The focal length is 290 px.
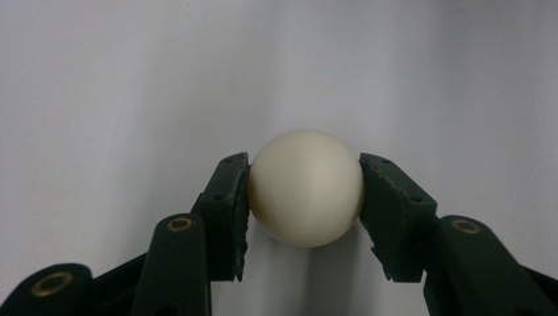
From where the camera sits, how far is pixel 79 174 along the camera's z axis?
0.469ft

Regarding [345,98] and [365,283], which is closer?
[365,283]

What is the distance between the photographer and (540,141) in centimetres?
11.9

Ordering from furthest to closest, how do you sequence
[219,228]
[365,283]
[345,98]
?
[345,98] > [365,283] > [219,228]

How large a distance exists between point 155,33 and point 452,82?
15.6cm

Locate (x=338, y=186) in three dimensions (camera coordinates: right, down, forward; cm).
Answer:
(1.6, 0.8, 7.8)

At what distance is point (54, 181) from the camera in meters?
0.144

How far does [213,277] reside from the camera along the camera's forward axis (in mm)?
74

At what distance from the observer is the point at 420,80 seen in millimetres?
133

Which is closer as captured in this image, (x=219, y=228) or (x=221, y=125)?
(x=219, y=228)

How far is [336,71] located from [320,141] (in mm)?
70

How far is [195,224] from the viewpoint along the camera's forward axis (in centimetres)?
6.6

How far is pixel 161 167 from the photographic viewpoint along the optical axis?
0.138 m

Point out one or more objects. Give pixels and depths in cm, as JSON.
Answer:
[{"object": "white ball", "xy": [305, 188], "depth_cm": 7.6}]

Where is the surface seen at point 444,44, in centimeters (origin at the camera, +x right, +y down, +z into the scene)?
(7.9, -5.5, 13.6)

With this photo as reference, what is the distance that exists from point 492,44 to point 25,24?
260 millimetres

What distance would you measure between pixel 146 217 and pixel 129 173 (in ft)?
0.081

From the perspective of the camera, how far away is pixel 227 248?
0.070 metres
